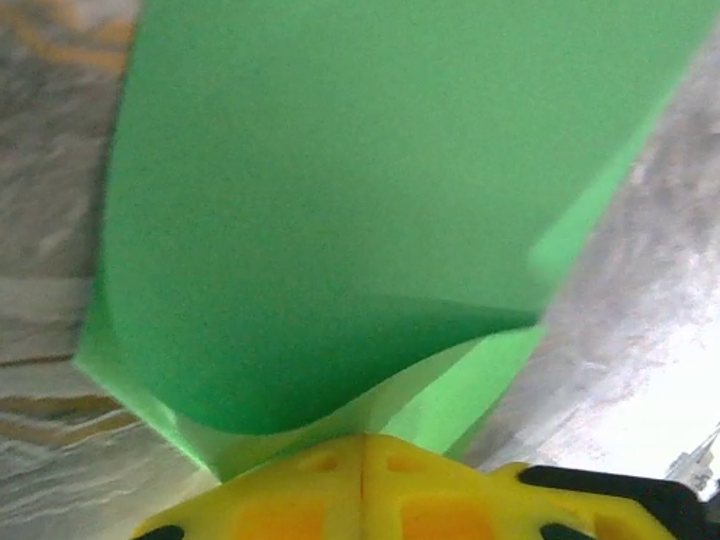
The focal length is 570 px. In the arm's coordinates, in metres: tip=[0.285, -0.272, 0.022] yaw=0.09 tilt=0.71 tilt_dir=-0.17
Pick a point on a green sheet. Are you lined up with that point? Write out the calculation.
Green sheet: at (390, 107)
Spot straight below the gripper: (331, 439)
Error right in the picture ~ 0.009 m
Error up in the picture ~ 0.056 m
Picture right, in the arm's axes = (cos(yaw), sin(yaw)) = (cos(0.09), sin(0.09)) = (0.996, 0.090)
Picture up, in the arm's axes = (-sin(yaw), cos(yaw)) = (-0.090, 0.996)
Move = error right * picture right + error up * picture up = 0.009 * (0.996, 0.090) + 0.056 * (-0.090, 0.996) = (0.004, 0.057) m
Goal = tip + move = (0.285, -0.272) + (0.004, 0.057) = (0.289, -0.215) m
Distance to move = sqrt(0.004**2 + 0.057**2) = 0.057 m
Lined up (within 0.02 m)? 0.057 >= 0.02, so no
